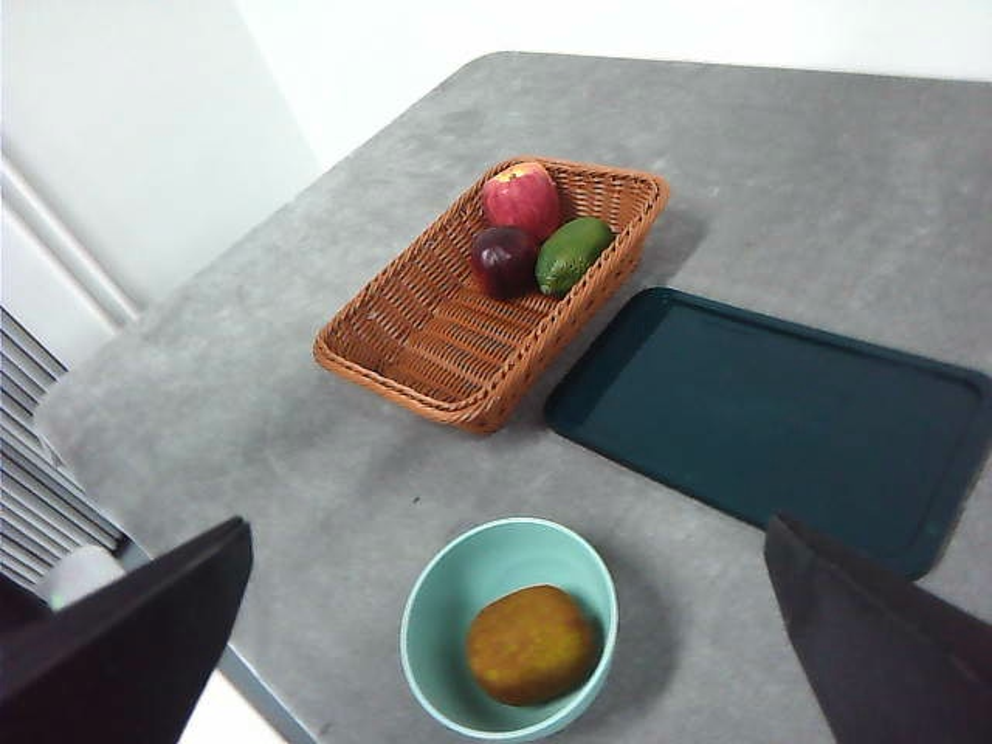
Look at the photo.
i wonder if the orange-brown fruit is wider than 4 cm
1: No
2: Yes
2
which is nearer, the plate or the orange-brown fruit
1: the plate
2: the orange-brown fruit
2
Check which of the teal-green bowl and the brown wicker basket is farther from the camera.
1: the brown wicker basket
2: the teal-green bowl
1
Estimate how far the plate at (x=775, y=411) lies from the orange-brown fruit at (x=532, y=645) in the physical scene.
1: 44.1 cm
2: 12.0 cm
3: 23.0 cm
3
